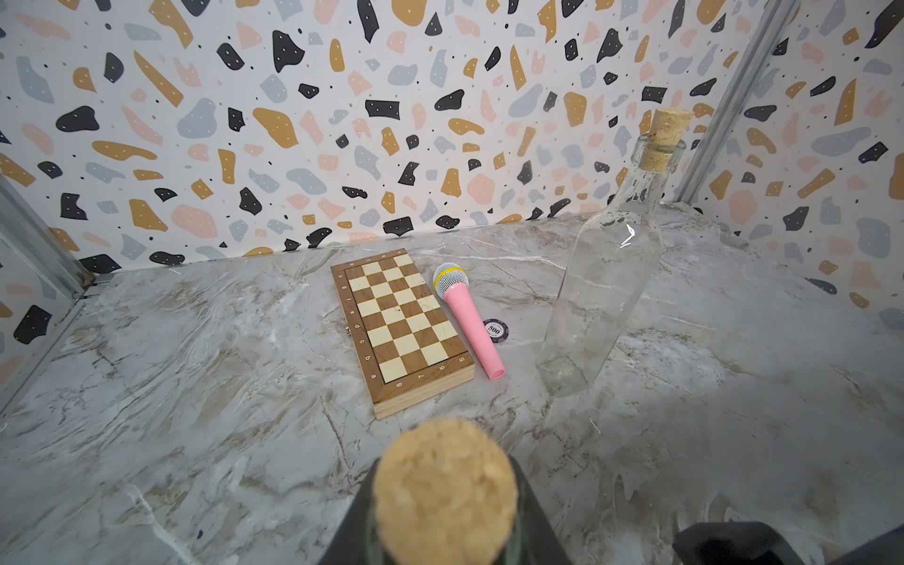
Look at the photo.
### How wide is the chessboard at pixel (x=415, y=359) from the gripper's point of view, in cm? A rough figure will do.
About 12 cm

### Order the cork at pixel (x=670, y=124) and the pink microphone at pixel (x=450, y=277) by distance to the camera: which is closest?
The cork

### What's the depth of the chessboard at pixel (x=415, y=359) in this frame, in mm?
About 364 mm

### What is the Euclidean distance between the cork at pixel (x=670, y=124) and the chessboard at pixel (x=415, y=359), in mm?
About 297 mm

